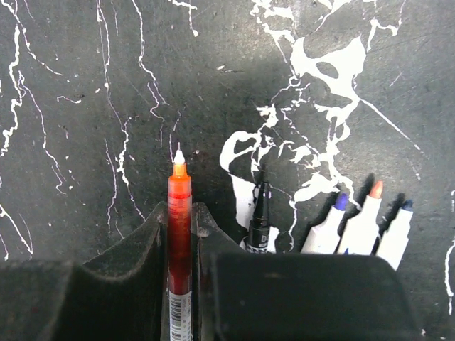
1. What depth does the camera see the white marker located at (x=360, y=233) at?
about 13.3 centimetres
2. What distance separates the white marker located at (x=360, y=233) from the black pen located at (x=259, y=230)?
about 4.4 centimetres
